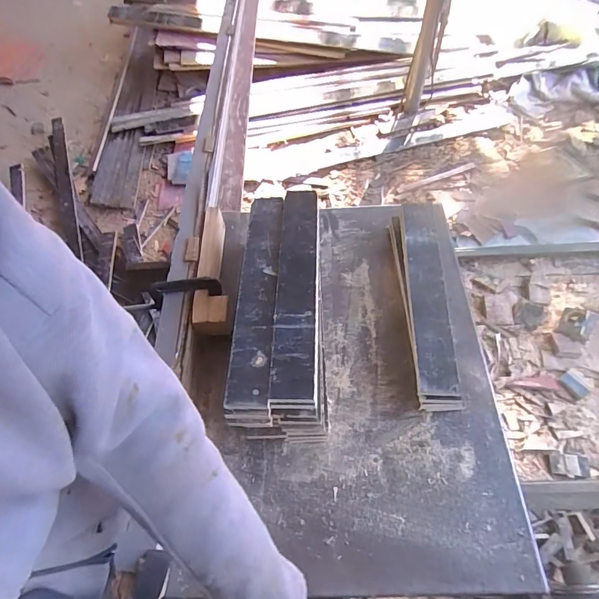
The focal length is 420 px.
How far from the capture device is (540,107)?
220.3 cm

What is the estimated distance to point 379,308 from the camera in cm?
80.0

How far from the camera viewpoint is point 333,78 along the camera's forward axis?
2.309 meters

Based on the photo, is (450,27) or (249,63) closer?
(249,63)

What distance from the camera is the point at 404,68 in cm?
223.4

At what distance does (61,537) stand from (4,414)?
0.756ft

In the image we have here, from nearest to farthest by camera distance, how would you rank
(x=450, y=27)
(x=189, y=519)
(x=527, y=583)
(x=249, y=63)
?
(x=189, y=519)
(x=527, y=583)
(x=249, y=63)
(x=450, y=27)

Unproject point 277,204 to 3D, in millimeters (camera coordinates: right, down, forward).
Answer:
(-40, -176, 766)

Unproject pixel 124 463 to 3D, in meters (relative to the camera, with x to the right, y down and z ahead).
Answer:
(-0.143, 0.133, 0.338)

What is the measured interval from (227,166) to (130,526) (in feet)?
2.704

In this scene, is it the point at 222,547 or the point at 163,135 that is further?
the point at 163,135

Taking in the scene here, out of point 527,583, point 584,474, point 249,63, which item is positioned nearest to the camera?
point 527,583

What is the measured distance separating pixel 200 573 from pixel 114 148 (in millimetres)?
2480

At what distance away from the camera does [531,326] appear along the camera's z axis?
32.49 inches

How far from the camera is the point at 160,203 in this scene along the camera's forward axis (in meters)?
2.083

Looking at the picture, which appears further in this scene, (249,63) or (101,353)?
(249,63)

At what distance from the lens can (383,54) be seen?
7.617ft

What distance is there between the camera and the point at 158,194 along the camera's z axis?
210.8 centimetres

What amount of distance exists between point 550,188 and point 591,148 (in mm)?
466

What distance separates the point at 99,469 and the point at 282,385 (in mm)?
278

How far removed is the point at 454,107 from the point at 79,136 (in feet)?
7.064

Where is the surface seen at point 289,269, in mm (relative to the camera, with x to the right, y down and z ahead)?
(-17, -50, 684)

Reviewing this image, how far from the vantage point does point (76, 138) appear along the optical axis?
2468mm
